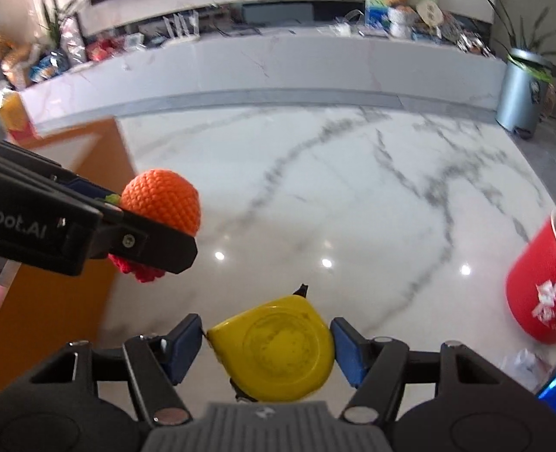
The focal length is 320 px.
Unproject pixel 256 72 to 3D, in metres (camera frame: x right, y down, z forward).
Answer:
(-0.110, -0.808, 1.558)

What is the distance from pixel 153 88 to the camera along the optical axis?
1.670 m

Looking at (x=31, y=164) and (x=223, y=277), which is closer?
(x=31, y=164)

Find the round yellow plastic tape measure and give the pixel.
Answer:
(272, 348)

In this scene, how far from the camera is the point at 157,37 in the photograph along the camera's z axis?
1.618m

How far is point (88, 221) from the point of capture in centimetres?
8.9

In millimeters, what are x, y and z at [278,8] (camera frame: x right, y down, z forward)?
(15, -1248, 1544)

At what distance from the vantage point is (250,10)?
156.5 centimetres

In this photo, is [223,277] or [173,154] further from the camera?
[173,154]

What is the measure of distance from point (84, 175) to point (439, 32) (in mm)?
1795

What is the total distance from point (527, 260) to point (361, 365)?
0.220m

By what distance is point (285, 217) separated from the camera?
33.1cm

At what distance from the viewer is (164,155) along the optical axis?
0.441m

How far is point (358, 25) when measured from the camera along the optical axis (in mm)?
1463

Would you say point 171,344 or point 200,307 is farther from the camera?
point 200,307

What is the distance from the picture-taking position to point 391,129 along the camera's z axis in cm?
45.5

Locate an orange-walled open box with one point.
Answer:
(70,157)

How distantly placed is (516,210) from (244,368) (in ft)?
1.235

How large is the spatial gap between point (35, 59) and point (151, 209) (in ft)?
8.338
